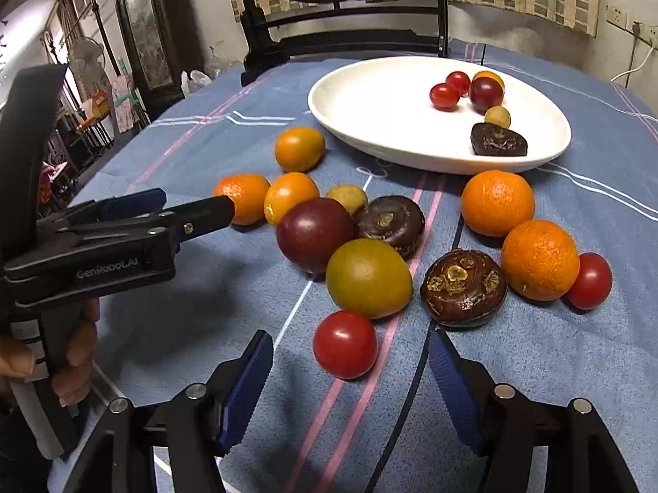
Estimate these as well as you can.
In distance from the camera, the dish at (350,97) compared with the greenish plum is farther.
Looking at the image, the greenish plum is positioned relative to the dish at (350,97) in this vertical direction: down.
Along the camera's depth axis, the red cherry tomato at (346,345) relative to the dish at (350,97) is closer.
The way the dish at (350,97) must go, vertically in the frame, to land at the red cherry tomato at (346,345) is down.
